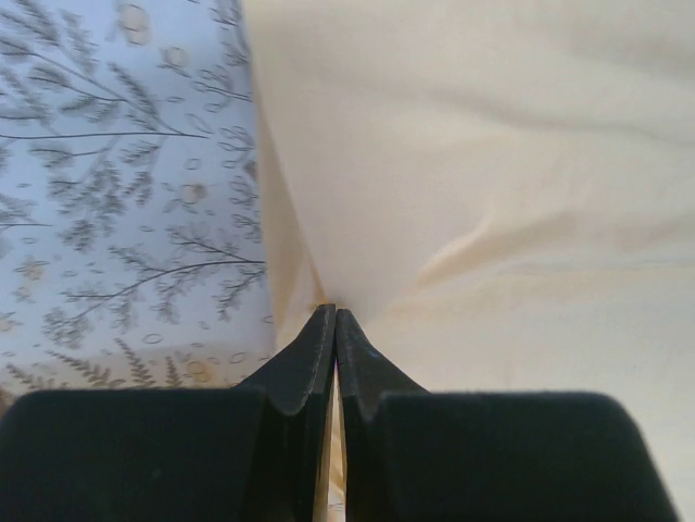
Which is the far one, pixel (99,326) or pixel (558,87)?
pixel (99,326)
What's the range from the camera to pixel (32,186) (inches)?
It's about 7.5 in away.
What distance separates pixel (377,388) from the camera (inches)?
Approximately 3.1 in.
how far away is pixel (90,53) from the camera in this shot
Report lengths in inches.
Pixel (90,53) sits about 6.6 in away.
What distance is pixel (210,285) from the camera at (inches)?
I'd estimate 8.0 in.
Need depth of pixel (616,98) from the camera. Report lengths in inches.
I'd say 6.3 in.
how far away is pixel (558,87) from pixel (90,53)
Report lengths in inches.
~7.2 in
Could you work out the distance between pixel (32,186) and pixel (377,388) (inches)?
Looks like 7.7 in.
